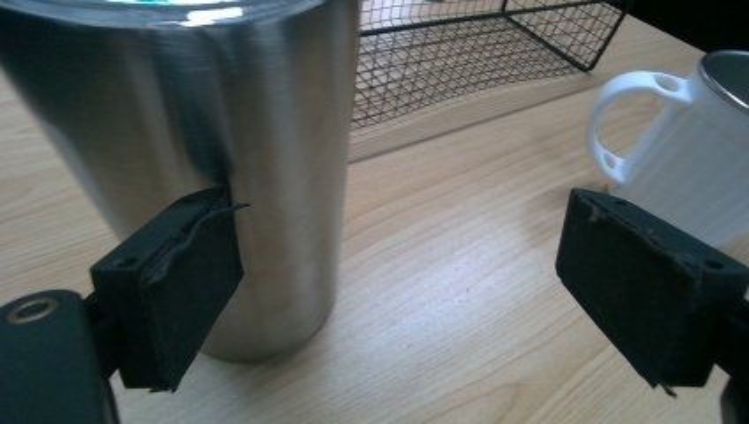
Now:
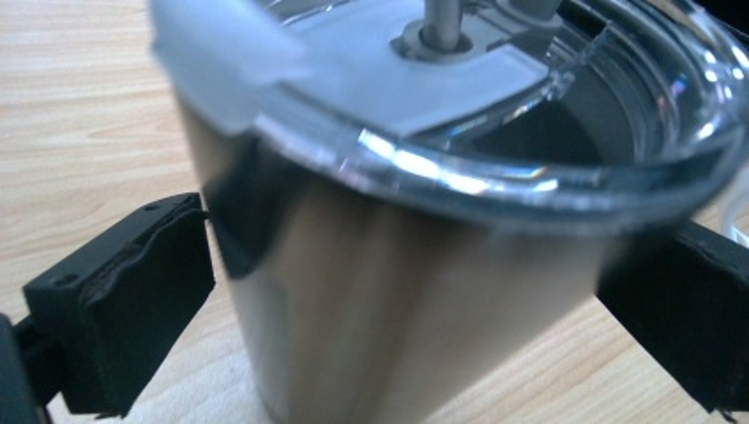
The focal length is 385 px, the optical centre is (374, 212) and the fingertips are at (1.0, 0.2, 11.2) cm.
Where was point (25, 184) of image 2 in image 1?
out of view
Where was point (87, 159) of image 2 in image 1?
[17, 152]
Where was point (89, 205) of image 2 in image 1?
[18, 190]
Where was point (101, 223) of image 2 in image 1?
[31, 204]
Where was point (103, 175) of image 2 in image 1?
[34, 163]
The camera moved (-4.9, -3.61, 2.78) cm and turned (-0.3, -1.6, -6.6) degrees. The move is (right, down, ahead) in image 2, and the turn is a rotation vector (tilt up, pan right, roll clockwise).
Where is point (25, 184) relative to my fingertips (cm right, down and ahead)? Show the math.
In image 1: out of view, so can't triangulate
Depth ≈ 21.4 cm
Right of the camera ≈ -19.6 cm
Down from the camera ≈ -1.6 cm
Offset = (right, down, depth) - fingertips = (-19.6, -1.6, 21.4) - (1.0, 0.2, 11.2) = (-20.6, -1.8, 10.2) cm
Between the fingers? no
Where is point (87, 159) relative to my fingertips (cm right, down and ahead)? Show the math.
In image 1: (17, 152)
Lens distortion: small
With the camera's turn undone = (17, 152) rotated by (0.3, 1.6, 6.6) degrees = (45, 112)
Shift in y = 112 - 159 = -47 px
Pixels from centre = 112 - 212 = -100 px
Depth = (focal length · move down - pixels from centre · move ahead) / shift = (385 · (-3.61) - (-100) · 2.78) / (-47) = (-1389.85 - (-278)) / (-47) = -1111.85 / (-47) = 23.7 cm
Right of the camera ≈ -17.9 cm
Down from the camera ≈ -3.3 cm
Offset = (right, down, depth) - fingertips = (-17.9, -3.3, 23.7) - (1.0, 0.2, 11.2) = (-18.9, -3.5, 12.5) cm
Between the fingers? no
